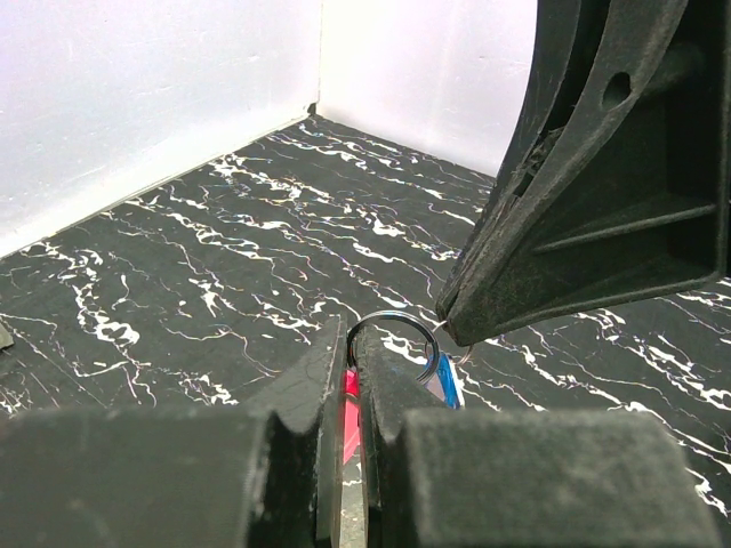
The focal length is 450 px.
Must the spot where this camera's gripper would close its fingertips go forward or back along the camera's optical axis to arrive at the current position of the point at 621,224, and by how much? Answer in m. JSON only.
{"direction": "back", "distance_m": 0.020}

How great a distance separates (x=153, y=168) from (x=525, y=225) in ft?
1.944

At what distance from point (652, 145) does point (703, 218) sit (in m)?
0.026

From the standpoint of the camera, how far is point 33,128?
471 mm

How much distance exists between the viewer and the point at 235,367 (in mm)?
384

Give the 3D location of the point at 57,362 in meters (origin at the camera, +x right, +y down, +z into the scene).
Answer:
(-0.251, 0.072, 0.372)

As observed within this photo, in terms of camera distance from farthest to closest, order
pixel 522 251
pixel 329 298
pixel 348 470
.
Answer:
pixel 329 298, pixel 348 470, pixel 522 251

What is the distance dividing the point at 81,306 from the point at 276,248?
0.666ft

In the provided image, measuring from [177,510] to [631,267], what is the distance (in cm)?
15.0

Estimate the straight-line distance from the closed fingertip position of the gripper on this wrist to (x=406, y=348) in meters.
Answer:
0.276

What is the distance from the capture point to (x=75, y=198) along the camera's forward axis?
0.530m

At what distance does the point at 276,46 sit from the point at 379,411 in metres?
0.774

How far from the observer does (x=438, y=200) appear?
62.8 cm

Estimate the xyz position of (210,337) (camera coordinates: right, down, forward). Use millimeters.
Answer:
(-133, 55, 407)

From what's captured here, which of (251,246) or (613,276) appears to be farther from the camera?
(251,246)

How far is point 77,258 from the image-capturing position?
47.1cm

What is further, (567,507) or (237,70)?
(237,70)

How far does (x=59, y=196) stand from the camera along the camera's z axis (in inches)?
20.31

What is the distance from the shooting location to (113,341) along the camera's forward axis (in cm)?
39.2

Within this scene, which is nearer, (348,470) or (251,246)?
(348,470)

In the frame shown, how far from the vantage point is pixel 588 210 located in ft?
0.424

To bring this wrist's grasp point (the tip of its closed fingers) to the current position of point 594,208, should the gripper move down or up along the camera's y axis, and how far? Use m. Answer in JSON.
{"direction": "up", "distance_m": 0.039}

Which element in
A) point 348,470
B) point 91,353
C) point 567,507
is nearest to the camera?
point 567,507

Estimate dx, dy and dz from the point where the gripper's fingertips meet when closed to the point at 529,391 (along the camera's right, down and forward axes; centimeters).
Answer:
(15.3, 8.1, 24.2)

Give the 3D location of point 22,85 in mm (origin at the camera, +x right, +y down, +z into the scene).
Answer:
(-340, -195, 449)

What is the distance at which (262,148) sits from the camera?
70.1 cm

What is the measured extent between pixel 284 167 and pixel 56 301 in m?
0.354
